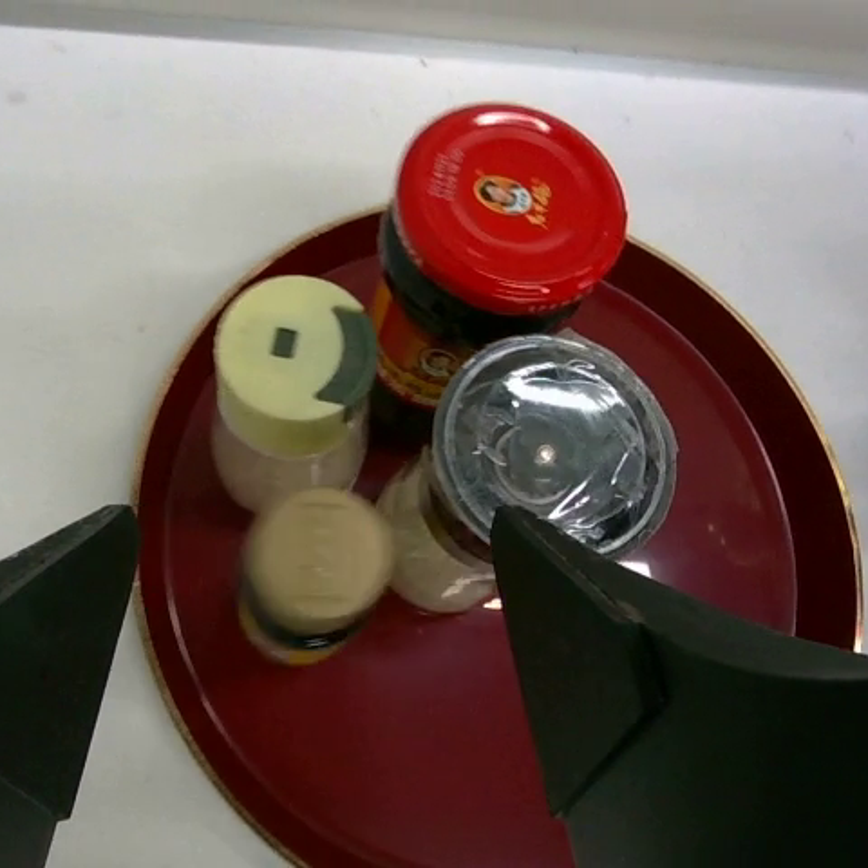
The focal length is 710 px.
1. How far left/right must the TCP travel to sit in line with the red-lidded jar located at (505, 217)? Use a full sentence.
The off-center distance of the red-lidded jar located at (505, 217) from the gripper centerline is 2in to the right.
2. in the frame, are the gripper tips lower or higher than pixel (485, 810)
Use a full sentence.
In the frame, the gripper tips appear higher than pixel (485, 810).
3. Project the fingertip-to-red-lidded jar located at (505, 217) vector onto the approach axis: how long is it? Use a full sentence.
The forward offset of the red-lidded jar located at (505, 217) from the gripper's fingertips along the approach axis is 3in.
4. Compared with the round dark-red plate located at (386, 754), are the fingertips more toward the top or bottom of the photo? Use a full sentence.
The fingertips are closer to the top edge than the round dark-red plate located at (386, 754).
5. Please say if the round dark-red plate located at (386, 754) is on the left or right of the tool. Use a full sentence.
To grasp the round dark-red plate located at (386, 754), the jaws have to slide right.
